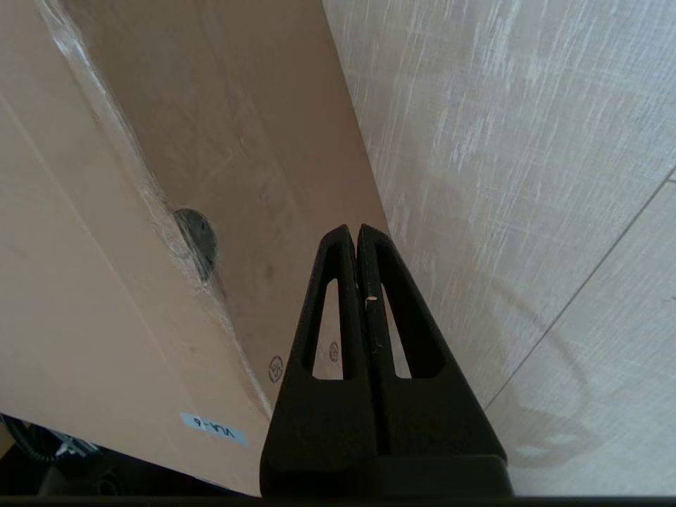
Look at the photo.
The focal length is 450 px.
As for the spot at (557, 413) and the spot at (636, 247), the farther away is the spot at (557, 413).
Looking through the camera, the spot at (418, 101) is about 9.1 inches away.
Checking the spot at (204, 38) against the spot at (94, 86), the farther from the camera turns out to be the spot at (204, 38).
